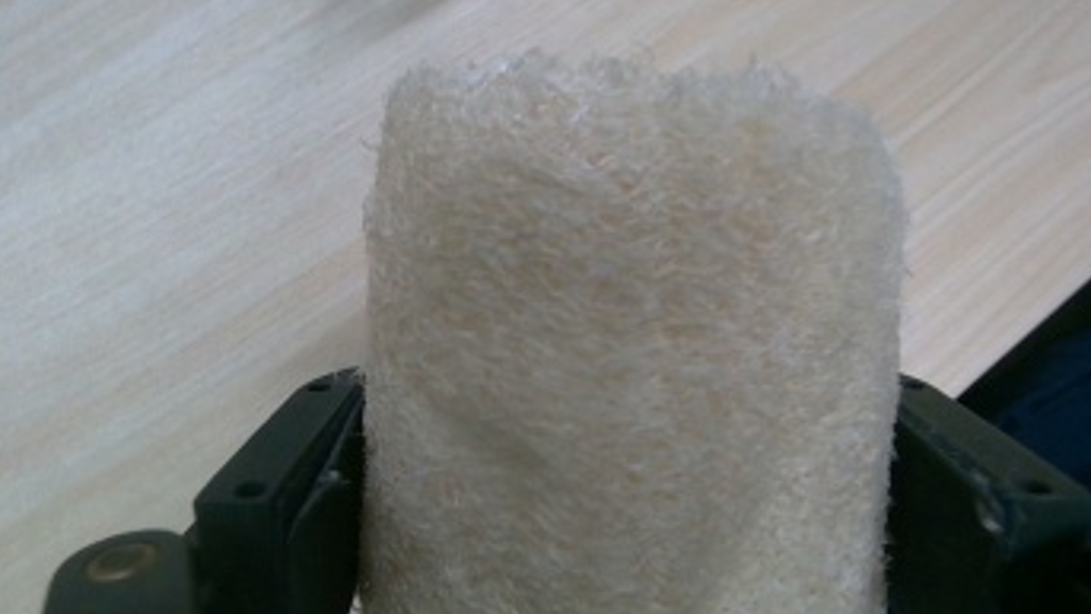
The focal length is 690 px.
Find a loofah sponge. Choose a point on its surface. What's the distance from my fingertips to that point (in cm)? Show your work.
Where the fingertips would meet: at (599, 412), depth: about 11.4 cm
Loofah sponge: at (637, 221), depth: about 6.5 cm
Forward = object depth - fingertip depth = 6.5 - 11.4 = -4.9 cm
Right of the fingertips: about -0.1 cm
Down from the fingertips: about -2.1 cm
Distance = sqrt(forward^2 + right^2 + down^2) = sqrt((-4.9)^2 + (-0.1)^2 + (-2.1)^2) = 5.3 cm
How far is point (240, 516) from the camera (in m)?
0.064
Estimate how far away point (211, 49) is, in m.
0.144
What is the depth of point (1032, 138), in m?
0.222
